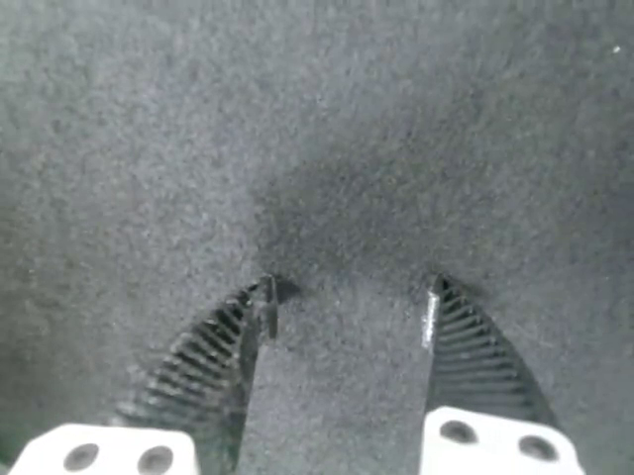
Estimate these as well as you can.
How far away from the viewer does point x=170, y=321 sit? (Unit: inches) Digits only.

4.9

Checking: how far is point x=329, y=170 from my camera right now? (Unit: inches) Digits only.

4.2

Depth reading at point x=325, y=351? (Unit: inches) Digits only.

5.0

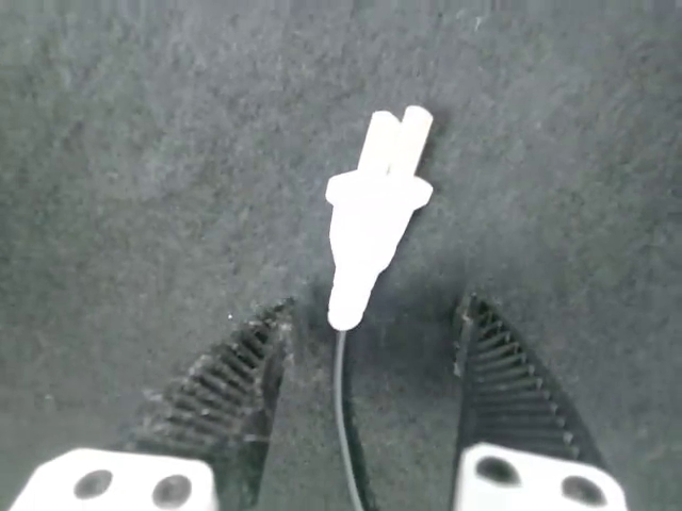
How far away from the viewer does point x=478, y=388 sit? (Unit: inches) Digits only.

3.7

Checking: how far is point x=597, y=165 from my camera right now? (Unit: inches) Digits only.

4.4

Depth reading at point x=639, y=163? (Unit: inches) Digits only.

4.4

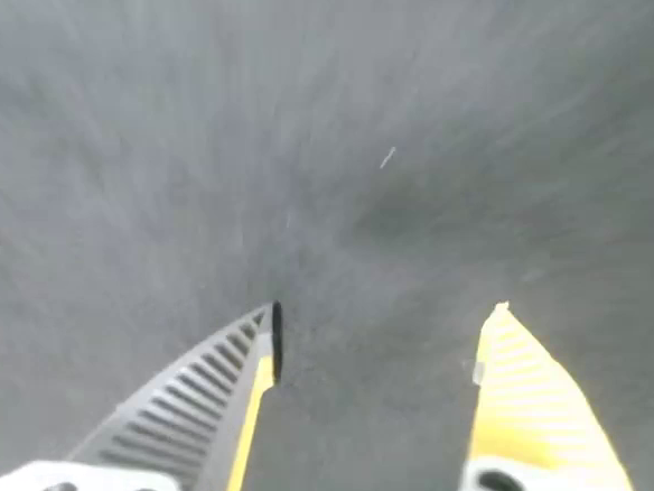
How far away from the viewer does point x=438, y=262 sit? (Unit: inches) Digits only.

6.6

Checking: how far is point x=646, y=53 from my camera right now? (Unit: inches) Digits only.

5.1

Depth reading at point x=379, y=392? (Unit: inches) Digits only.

8.0

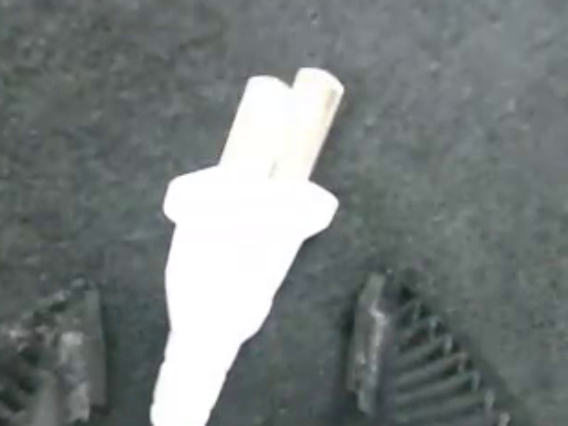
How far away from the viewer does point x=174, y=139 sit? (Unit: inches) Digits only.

4.4

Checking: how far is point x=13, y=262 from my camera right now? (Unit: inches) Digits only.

4.5

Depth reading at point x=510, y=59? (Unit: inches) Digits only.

4.6

